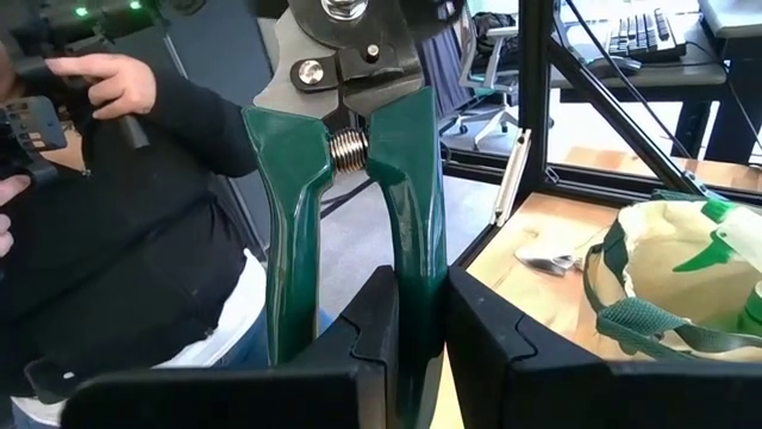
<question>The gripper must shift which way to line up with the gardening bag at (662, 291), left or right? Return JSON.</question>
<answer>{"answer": "right"}</answer>
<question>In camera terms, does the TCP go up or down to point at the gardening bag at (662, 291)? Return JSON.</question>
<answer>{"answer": "down"}</answer>
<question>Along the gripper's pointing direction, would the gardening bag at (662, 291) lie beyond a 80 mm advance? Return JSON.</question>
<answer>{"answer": true}</answer>
